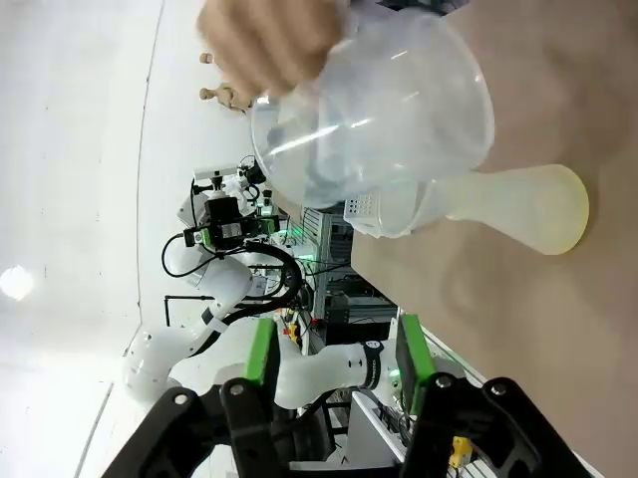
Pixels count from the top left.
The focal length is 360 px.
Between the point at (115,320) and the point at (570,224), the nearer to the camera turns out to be the point at (570,224).
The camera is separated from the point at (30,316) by 3.6 meters.
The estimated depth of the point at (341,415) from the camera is 3.1 meters.
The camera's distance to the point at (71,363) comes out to 3.6 meters.
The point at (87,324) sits 3.9 meters from the camera.
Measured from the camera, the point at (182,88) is 3.9 meters away.
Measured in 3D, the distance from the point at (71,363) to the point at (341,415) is 3.3 meters.
